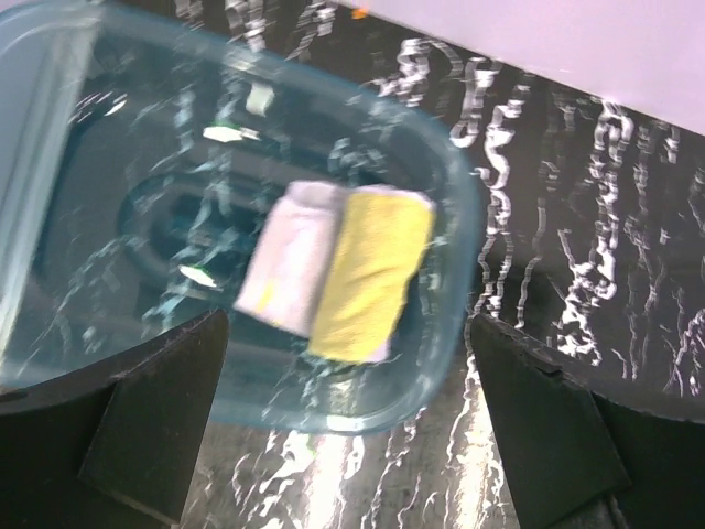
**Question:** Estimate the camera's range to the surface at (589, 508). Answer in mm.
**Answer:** approx. 77 millimetres

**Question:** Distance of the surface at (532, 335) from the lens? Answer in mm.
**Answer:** approx. 428 millimetres

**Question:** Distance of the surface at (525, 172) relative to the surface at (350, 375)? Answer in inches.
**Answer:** approx. 10.6 inches

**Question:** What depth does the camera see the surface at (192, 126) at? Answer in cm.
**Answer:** approx. 36.2 centimetres

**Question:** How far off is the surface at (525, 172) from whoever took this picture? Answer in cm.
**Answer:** approx. 43.6 centimetres

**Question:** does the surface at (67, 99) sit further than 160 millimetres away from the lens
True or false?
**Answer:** true

